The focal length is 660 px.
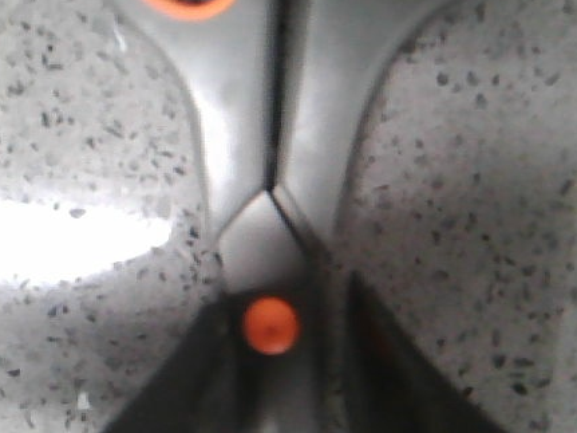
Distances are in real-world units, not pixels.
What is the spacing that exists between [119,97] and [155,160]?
1.3 cm

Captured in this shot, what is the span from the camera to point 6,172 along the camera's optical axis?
0.394ft

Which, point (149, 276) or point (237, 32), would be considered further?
point (149, 276)

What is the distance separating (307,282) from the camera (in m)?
0.11

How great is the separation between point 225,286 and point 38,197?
3.9cm

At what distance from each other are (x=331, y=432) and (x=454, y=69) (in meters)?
0.07

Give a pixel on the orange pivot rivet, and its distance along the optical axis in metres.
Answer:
[269, 325], 0.113 metres

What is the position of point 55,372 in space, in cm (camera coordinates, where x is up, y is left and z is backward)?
(-2.9, 4.4, -12.7)

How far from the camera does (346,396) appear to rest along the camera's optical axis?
9.8cm

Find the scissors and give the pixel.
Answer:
(272, 105)

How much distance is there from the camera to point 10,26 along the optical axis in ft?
0.38

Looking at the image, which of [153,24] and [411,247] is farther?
[411,247]

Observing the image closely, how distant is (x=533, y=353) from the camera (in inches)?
5.13

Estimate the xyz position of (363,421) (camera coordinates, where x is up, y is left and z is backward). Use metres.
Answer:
(-0.026, -0.009, -0.086)

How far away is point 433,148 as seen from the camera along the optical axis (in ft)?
0.40

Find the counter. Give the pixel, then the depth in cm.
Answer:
(3, 132), 11.9 cm

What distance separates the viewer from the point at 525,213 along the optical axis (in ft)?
0.41

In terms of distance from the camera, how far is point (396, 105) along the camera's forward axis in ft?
0.40
